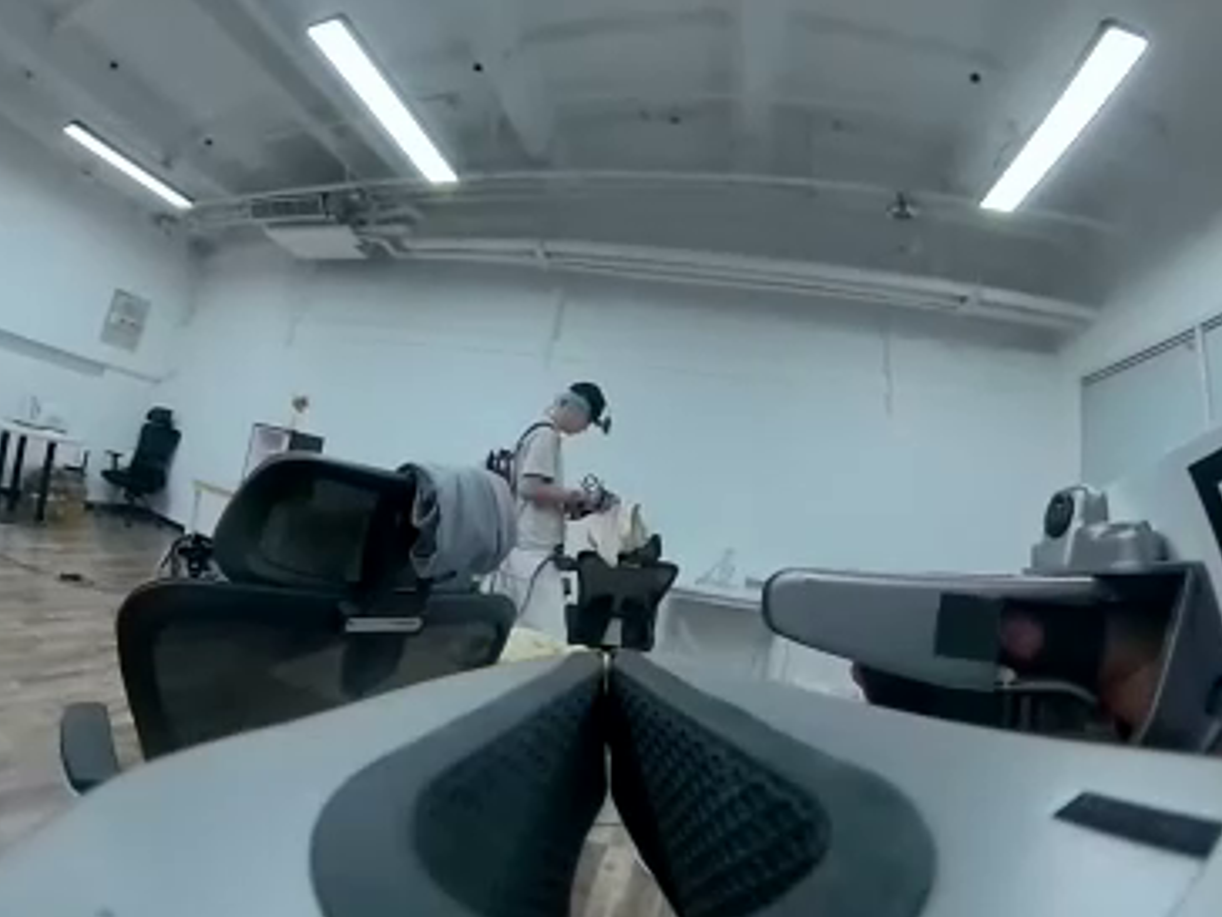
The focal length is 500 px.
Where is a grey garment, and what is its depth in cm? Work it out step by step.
Pixel: (461, 508)
Edge pixels: (459, 468), (459, 586)
Apparent size = 586 - 468 = 118 px
Actual size ≈ 13.3 cm
Depth = focal length * actual size / apparent size = 500 * 13.3 / 118 = 56.4 cm
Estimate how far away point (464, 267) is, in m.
4.429
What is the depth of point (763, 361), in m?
3.779
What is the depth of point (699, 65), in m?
2.973
